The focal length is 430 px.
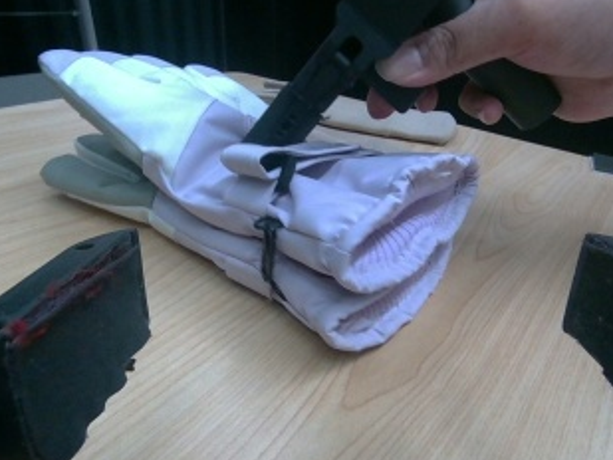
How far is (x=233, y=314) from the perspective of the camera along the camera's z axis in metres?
0.19

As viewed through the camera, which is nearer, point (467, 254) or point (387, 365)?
point (387, 365)

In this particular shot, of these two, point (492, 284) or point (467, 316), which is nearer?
point (467, 316)

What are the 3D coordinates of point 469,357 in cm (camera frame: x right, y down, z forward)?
(6.7, 5.3, 17.5)

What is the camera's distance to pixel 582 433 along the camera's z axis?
0.15m

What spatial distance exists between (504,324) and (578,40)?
0.398ft

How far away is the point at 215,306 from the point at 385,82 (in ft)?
0.41

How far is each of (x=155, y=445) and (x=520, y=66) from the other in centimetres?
20.7

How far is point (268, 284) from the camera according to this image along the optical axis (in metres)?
0.19

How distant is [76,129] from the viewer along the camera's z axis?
39.8 cm

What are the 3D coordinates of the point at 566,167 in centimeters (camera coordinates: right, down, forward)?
(22.3, -5.4, 36.3)

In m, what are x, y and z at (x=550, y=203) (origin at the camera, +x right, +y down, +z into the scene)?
(0.174, -0.019, 0.301)

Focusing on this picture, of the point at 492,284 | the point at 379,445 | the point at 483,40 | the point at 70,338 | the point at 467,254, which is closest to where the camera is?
the point at 70,338

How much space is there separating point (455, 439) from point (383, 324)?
52 mm

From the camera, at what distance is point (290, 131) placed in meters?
0.21

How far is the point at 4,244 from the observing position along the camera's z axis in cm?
23.3

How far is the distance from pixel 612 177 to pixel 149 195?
0.35 m

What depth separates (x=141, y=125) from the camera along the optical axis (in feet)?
0.70

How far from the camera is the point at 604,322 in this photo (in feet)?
0.26

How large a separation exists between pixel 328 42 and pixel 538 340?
155mm

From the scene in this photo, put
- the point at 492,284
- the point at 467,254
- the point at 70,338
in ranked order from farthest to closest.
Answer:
the point at 467,254, the point at 492,284, the point at 70,338

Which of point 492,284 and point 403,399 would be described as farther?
point 492,284

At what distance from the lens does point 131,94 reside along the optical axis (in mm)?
222
